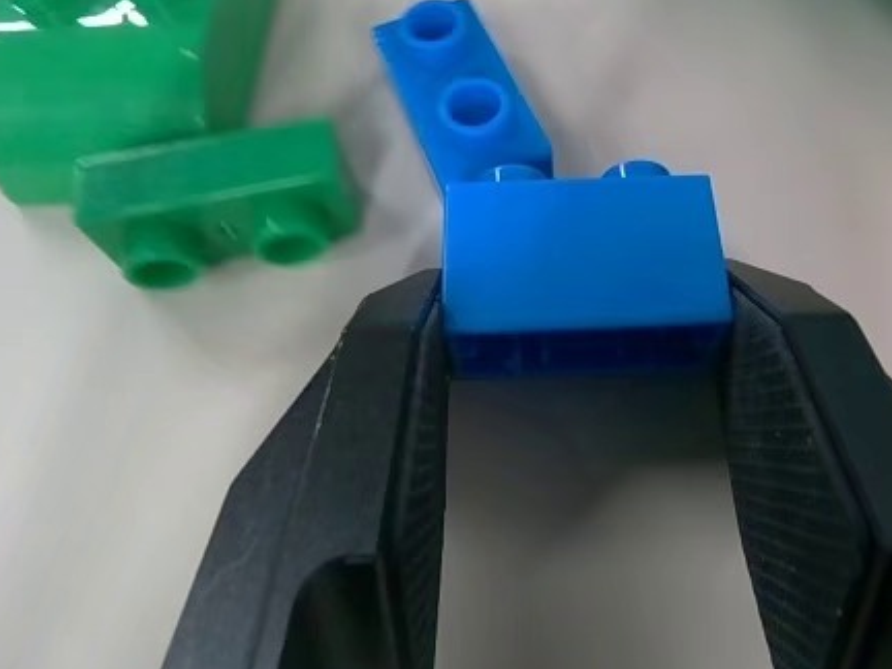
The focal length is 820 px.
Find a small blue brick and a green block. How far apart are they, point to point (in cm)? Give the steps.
Small blue brick: pixel (465, 108), depth ≈ 11.1 cm
Green block: pixel (122, 25), depth ≈ 10.8 cm
Offset in the image plane ≈ 4.7 cm
Depth offset = 11.1 - 10.8 = 0.3 cm
Straight-line distance = sqrt(offset in the image plane^2 + depth offset^2) = sqrt(4.7^2 + 0.3^2) = 4.7 cm
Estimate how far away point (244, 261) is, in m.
0.113
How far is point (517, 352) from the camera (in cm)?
8.7
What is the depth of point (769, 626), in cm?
7.4
